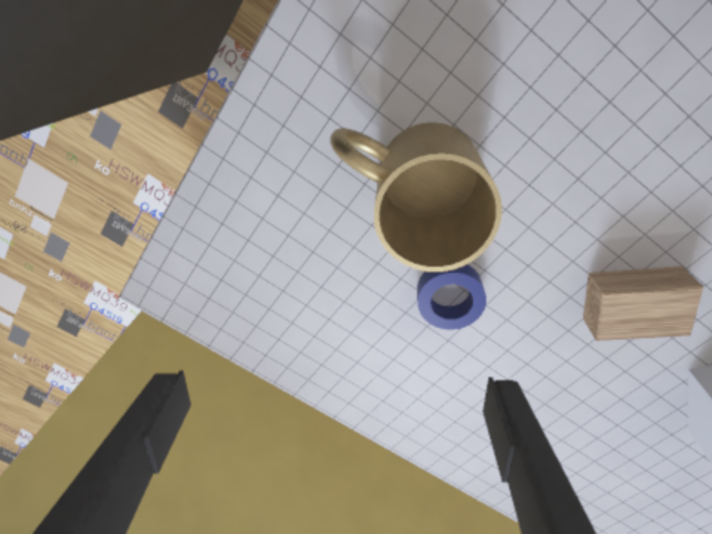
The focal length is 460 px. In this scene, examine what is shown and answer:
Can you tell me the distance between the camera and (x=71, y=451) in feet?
1.715

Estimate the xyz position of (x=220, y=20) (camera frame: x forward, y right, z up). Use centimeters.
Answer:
(83.5, -24.5, 44.5)

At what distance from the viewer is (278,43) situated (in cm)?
28.9

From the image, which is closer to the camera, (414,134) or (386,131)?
(414,134)

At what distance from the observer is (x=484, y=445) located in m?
0.448

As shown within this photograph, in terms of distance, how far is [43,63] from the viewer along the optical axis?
448 millimetres

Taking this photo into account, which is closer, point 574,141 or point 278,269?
point 574,141

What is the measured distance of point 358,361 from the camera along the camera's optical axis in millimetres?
409

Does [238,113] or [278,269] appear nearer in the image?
[238,113]

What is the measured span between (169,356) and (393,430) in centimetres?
40.0

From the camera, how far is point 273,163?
0.327 m

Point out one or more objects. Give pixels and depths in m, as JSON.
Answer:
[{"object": "mug", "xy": [426, 196], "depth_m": 0.325}, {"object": "block", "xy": [641, 303], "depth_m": 0.323}]

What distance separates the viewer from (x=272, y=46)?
0.290 metres

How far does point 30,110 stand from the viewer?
47.6 cm

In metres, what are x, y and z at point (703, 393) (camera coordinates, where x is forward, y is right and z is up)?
(0.366, 0.276, -0.101)

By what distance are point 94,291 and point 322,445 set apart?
2.812ft

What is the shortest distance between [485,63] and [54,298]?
53.73 inches

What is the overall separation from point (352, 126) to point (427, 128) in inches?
2.04
